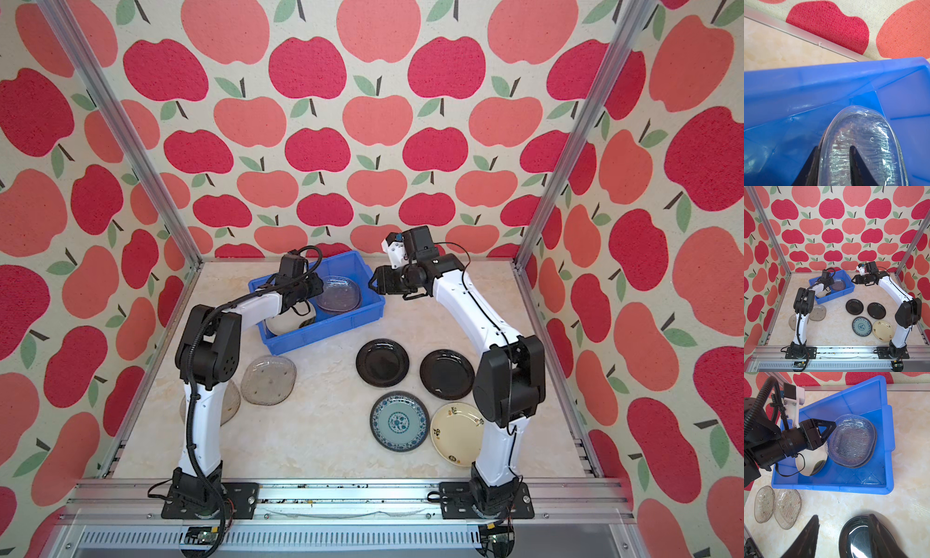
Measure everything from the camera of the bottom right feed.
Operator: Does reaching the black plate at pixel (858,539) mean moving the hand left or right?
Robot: Right
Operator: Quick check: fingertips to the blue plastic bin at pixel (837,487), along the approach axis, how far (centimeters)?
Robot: 12 cm
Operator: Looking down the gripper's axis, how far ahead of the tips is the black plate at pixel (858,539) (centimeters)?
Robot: 10 cm
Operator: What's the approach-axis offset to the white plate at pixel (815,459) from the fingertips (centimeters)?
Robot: 29 cm
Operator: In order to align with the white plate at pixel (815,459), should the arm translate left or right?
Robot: Left
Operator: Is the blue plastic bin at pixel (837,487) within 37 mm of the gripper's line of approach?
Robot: No
